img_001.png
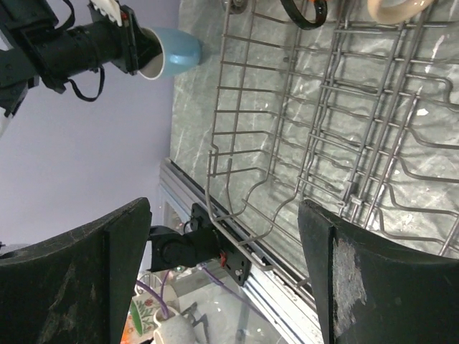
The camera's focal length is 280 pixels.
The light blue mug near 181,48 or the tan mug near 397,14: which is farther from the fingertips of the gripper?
the light blue mug
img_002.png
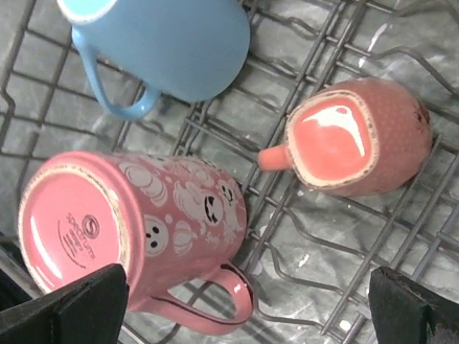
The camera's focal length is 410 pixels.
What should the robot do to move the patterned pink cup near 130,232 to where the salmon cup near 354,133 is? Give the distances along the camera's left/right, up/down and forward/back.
right: 0.102 m; up: 0.044 m; back: 0.010 m
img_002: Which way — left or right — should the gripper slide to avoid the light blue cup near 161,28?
right
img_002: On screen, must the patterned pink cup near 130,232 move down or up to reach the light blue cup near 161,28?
up
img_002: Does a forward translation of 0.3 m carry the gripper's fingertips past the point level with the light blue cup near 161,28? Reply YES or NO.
YES
